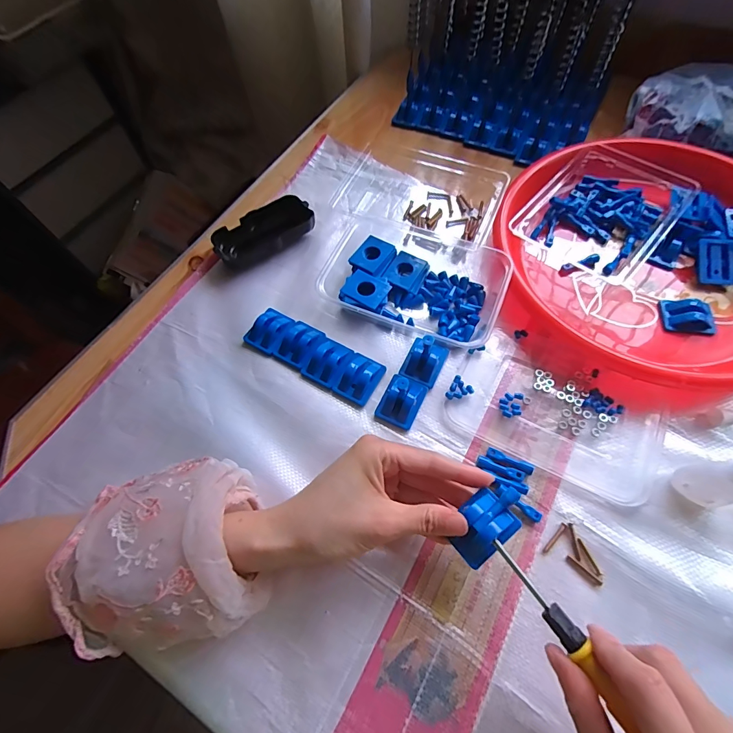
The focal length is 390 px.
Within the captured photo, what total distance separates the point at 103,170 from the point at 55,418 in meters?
0.887

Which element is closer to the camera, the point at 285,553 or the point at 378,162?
the point at 285,553

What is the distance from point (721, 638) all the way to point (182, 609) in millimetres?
346

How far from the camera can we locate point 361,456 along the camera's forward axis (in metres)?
0.268

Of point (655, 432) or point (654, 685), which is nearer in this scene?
point (654, 685)

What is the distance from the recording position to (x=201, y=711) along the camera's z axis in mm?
262

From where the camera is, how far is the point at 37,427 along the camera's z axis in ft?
1.186

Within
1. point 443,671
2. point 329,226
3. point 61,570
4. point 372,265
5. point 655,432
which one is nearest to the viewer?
point 61,570

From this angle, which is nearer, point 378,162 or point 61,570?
point 61,570

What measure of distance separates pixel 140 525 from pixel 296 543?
0.319 ft

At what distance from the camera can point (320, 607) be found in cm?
28.1

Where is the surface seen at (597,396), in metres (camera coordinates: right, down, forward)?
(0.199, 0.026, 0.339)

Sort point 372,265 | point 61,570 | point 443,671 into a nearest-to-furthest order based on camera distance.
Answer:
point 61,570
point 443,671
point 372,265

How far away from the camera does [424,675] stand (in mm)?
260

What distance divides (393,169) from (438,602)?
46.8cm

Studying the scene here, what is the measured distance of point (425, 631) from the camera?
272mm

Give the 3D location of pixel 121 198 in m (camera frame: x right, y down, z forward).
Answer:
(-0.642, -0.440, 1.034)

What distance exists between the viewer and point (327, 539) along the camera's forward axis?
0.243m

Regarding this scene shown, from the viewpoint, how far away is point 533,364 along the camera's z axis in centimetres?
36.4

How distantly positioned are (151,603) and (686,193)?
1.931ft

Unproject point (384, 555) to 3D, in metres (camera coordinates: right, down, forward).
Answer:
(0.014, 0.142, 0.297)

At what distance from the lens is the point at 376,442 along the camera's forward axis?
0.274 m

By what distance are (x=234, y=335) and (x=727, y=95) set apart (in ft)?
1.996
